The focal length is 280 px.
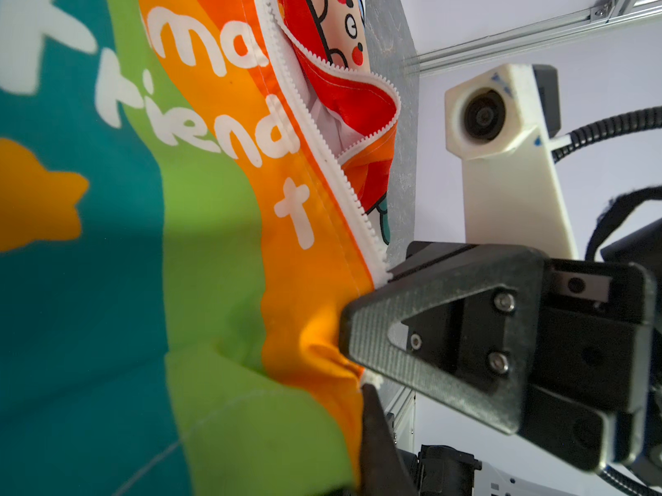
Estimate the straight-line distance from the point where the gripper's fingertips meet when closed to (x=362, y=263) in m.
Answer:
0.045

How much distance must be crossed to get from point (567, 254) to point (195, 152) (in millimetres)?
155

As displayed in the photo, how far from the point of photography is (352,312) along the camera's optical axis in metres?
0.084

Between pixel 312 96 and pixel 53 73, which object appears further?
pixel 312 96

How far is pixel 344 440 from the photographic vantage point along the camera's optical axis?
66 millimetres

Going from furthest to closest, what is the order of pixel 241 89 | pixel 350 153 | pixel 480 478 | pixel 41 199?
pixel 480 478 → pixel 350 153 → pixel 241 89 → pixel 41 199

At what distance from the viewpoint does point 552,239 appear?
0.383 ft

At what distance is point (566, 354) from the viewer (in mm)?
98

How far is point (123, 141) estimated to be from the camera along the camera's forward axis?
8.5 centimetres

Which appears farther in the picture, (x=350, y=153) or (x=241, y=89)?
(x=350, y=153)

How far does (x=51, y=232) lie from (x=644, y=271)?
174mm

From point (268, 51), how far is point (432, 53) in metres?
0.710

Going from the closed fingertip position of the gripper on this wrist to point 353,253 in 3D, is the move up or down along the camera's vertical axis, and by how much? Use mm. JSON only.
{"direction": "up", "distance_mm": 48}

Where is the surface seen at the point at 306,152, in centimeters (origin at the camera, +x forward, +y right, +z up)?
(12.4, -1.0, 3.9)

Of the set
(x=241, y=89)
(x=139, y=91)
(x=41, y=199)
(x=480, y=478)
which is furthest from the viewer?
(x=480, y=478)

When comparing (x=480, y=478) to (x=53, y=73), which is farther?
(x=480, y=478)

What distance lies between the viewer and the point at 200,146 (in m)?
0.107

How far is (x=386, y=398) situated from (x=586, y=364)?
449 millimetres

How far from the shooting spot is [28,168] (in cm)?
6.7

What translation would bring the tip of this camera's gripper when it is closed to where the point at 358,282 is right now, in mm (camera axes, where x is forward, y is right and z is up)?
(1, 5, 39)

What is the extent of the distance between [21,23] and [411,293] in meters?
0.118

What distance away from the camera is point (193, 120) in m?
0.110

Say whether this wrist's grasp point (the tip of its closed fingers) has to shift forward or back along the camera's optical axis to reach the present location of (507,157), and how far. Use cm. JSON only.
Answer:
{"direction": "forward", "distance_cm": 2.4}

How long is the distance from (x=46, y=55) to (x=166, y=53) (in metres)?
0.044

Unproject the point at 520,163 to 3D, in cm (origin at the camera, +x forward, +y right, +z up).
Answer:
(11.6, 8.2, 3.4)

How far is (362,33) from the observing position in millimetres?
219

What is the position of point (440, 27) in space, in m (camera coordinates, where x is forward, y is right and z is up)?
(0.606, 0.247, 0.463)
